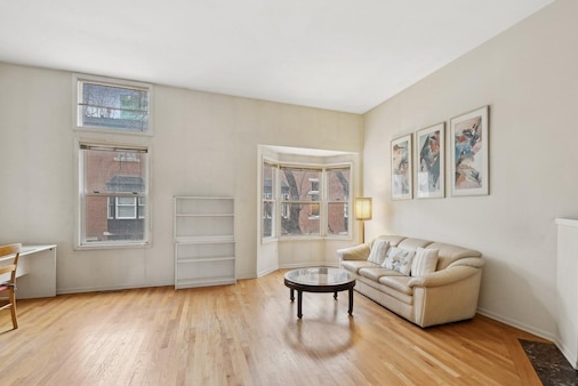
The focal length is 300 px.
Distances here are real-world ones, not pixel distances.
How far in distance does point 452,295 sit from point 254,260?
138 inches

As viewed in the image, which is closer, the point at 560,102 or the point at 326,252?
the point at 560,102

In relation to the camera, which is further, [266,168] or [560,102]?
[266,168]

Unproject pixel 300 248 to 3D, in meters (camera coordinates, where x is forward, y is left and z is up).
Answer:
(6.49, -0.29, -1.23)

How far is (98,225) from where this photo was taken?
496cm

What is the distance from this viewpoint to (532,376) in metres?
2.06

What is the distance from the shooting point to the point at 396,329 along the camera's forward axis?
3061 mm

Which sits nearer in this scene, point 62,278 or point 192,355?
point 192,355

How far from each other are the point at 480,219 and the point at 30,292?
6218 millimetres

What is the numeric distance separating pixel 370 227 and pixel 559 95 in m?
3.72

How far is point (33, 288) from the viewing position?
4.52 meters

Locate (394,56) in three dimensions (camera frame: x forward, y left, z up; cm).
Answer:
(395, -142, 180)

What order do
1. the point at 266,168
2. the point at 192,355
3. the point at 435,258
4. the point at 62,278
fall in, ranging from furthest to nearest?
the point at 266,168, the point at 62,278, the point at 435,258, the point at 192,355

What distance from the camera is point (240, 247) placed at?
5523 millimetres

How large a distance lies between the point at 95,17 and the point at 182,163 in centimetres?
229

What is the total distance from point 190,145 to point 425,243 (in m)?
4.15

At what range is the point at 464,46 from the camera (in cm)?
363

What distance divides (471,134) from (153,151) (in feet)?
15.6

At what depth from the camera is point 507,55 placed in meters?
3.22

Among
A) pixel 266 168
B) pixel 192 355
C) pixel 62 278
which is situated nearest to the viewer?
pixel 192 355

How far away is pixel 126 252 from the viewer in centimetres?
499

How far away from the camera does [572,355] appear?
219 cm

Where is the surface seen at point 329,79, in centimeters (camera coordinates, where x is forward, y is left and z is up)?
(472, -66, 176)
